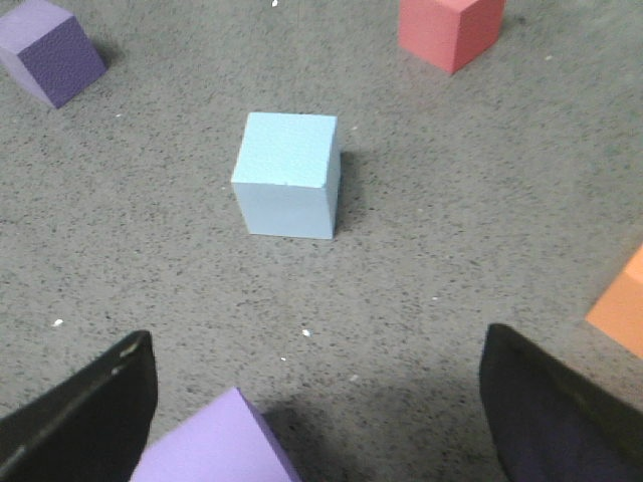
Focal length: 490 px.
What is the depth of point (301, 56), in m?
0.451
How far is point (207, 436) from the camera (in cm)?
22.3
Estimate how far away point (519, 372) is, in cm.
9.7
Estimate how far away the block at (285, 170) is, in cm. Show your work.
True span ≈ 8.2 cm
Endpoints: (282, 235), (289, 113)
Span in the image = sqrt((289 - 282)^2 + (235 - 113)^2) = 122 px
Distance = focal length * true span / span in the image = 490 * 8.2 / 122 = 32.9 cm
